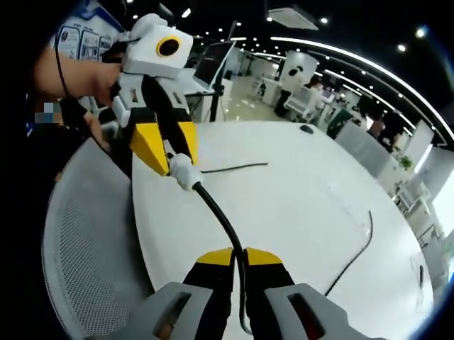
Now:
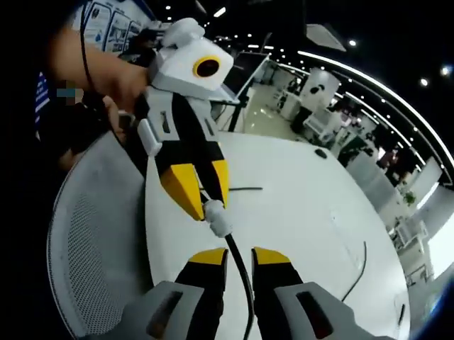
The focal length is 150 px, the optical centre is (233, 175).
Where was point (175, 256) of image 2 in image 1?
[169, 250]
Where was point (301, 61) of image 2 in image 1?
[276, 47]
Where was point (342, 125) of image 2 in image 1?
[326, 102]
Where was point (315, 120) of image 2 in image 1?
[296, 101]
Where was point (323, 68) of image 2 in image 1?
[298, 50]
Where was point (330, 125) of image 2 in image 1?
[311, 102]
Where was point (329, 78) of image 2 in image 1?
[306, 58]
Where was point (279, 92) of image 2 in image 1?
[258, 80]
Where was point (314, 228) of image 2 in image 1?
[311, 201]
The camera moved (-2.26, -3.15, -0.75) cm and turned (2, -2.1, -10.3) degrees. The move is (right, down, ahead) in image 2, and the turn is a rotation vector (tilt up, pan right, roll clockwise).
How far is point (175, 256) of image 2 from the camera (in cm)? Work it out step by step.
Same point in image 1: (169, 250)
Lens distortion: too large to triangulate
Depth by eye ≈ 24.5 cm
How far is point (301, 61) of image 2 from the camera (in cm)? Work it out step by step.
Same point in image 1: (276, 47)
Lens distortion: too large to triangulate
Depth by eye ≈ 390.2 cm
